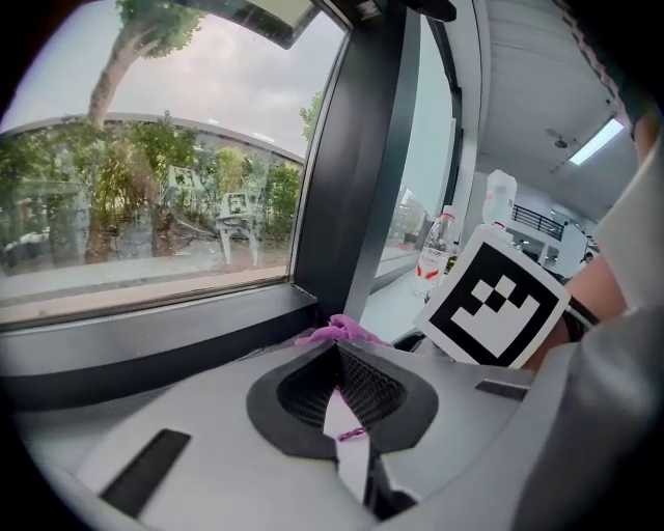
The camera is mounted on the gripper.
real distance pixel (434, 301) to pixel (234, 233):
23 cm
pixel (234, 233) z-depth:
19 cm
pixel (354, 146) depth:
17 cm
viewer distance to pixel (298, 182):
23 cm
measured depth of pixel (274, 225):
23 cm
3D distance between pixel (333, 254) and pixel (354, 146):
14 cm
